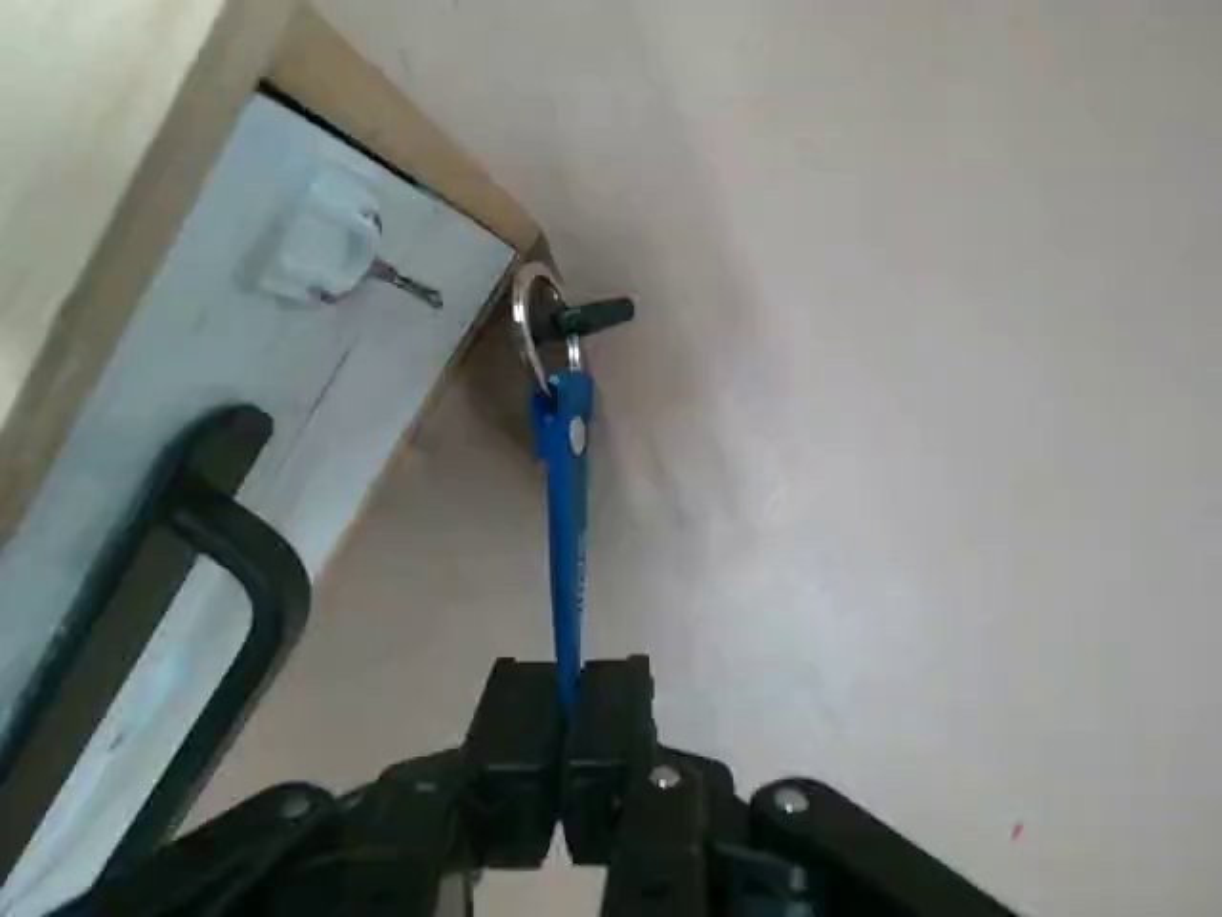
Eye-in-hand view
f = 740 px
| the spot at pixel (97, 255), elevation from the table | 8.1 inches |
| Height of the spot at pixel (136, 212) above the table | 8.1 inches |
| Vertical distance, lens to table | 11.5 inches |
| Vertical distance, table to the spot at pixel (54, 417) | 7.9 inches |
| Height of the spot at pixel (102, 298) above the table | 8.0 inches |
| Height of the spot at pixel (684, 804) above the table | 8.1 inches |
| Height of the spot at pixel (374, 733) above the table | 0.0 inches |
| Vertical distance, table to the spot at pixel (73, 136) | 8.2 inches |
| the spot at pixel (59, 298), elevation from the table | 8.2 inches |
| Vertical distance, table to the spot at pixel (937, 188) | 0.0 inches |
